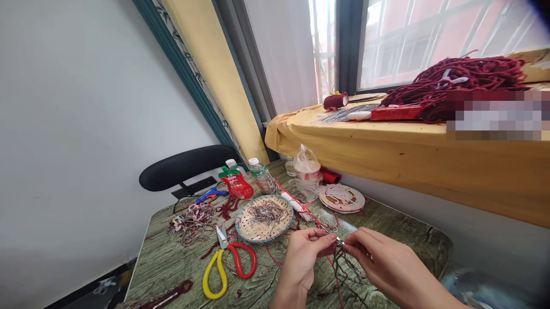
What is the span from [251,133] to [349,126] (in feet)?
1.389

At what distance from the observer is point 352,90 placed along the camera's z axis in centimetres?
85.4

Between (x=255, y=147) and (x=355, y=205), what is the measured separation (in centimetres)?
51.8

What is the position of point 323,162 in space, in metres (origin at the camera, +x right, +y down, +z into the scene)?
(0.174, 0.037, 0.483)

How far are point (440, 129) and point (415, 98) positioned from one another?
16.0 cm

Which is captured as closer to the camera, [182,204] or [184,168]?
[182,204]

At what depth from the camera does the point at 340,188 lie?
483 millimetres

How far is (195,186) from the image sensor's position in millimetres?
928

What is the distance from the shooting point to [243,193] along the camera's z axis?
1.750 ft

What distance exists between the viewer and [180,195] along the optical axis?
2.956 feet

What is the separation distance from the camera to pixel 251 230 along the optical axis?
0.408m

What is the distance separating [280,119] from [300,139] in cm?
16.7

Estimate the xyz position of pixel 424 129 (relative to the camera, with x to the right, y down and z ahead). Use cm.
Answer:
(28.3, -6.5, 25.7)

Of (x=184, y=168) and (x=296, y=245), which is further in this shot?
(x=184, y=168)

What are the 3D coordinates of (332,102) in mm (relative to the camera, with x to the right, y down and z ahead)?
(246, -302, 583)

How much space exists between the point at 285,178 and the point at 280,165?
0.132 m

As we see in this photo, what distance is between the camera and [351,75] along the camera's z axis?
80.2 cm

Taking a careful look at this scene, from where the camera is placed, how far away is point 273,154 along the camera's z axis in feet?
2.642

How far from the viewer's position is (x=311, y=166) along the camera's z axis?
1.493 feet

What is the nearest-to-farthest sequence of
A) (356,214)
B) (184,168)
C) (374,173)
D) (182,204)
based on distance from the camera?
1. (374,173)
2. (356,214)
3. (182,204)
4. (184,168)

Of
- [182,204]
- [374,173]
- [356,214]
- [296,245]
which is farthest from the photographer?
[182,204]

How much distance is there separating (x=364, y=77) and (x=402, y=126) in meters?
0.849
